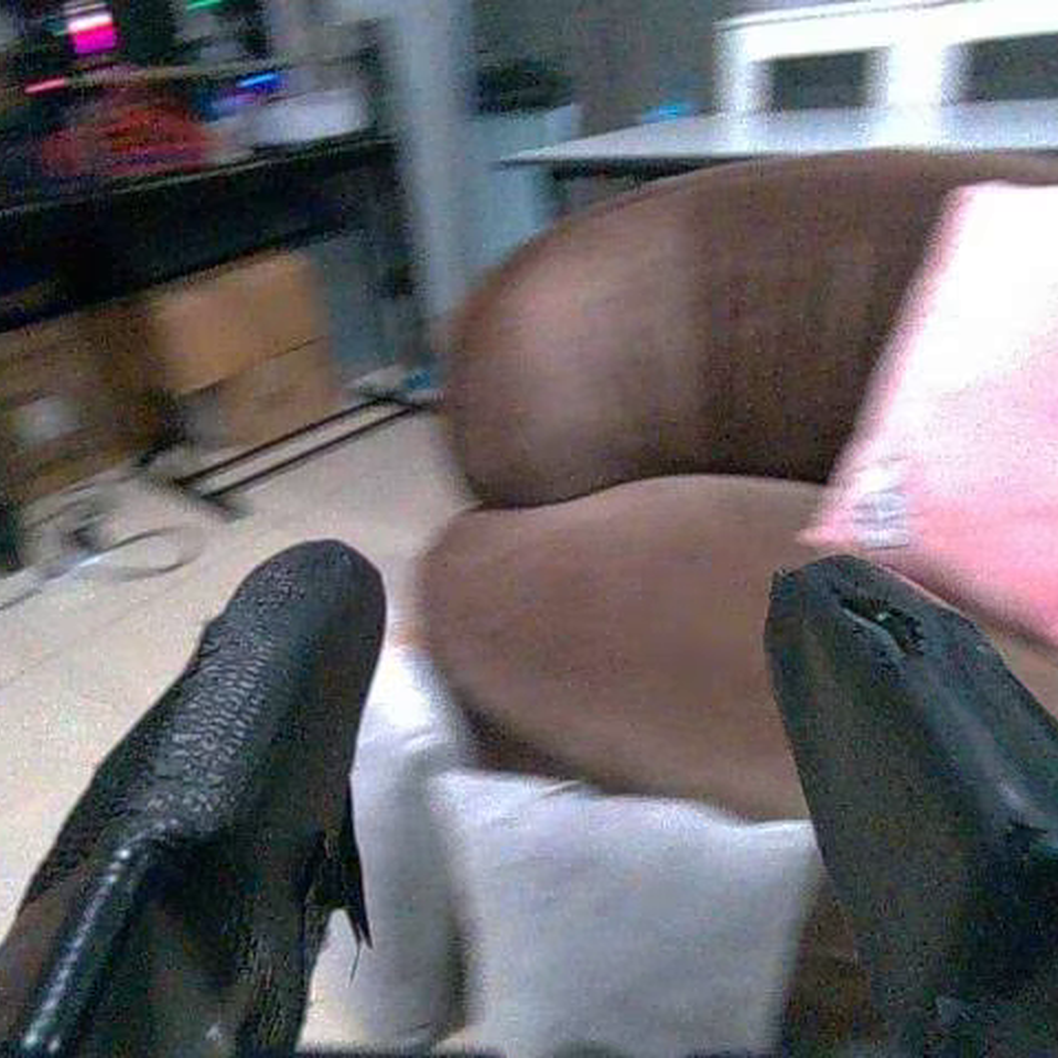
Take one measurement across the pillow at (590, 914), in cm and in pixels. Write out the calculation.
Real size ≈ 25.4 cm
Opposite edges: (463, 914), (803, 914)
Apparent size = 803 − 463 = 340 px
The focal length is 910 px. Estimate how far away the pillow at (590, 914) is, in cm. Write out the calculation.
Depth = focal length × real size ÷ apparent size = 910 × 25.4 ÷ 340 = 68.0 cm
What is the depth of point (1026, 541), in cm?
73.7
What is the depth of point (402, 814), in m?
0.788
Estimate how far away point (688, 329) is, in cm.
109.0
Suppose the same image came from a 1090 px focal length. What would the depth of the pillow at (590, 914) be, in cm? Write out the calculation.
Depth = focal length × real size ÷ apparent size = 1090 × 25.4 ÷ 340 = 81.4 cm
